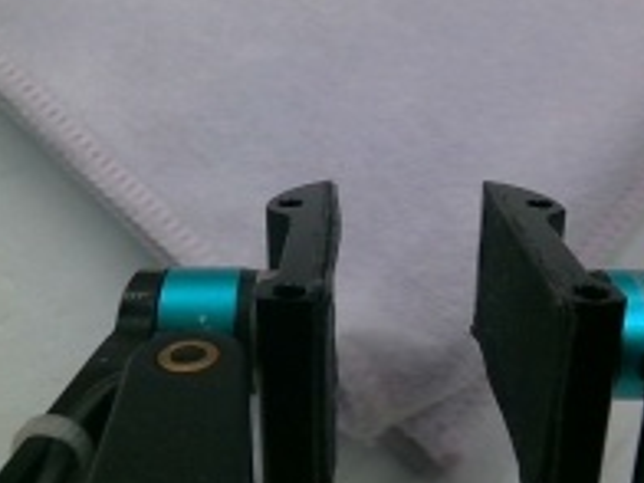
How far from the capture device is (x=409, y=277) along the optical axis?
129 mm

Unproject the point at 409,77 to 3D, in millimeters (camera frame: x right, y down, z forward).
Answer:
(21, -39, 165)

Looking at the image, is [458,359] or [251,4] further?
[251,4]

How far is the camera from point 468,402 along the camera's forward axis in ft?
0.43

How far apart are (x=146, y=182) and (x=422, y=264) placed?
0.06 metres

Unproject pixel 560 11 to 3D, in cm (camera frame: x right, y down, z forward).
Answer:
(6.1, -5.9, 17.7)

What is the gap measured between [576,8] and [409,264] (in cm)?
9.3

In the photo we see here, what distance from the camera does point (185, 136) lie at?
152 millimetres

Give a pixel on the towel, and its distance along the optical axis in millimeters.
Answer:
[382, 14], 174 millimeters

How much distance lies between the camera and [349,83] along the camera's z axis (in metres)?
0.16

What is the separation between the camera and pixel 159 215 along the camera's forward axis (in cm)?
13.3

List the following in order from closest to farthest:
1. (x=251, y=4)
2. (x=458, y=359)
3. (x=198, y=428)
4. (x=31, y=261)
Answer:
(x=198, y=428)
(x=458, y=359)
(x=31, y=261)
(x=251, y=4)

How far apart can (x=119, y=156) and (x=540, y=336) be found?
3.91 inches

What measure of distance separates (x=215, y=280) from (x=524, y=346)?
3.7cm

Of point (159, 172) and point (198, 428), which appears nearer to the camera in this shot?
point (198, 428)

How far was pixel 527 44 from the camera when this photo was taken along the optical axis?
172 millimetres

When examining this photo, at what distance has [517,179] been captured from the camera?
15.0 centimetres

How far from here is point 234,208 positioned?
0.449 ft
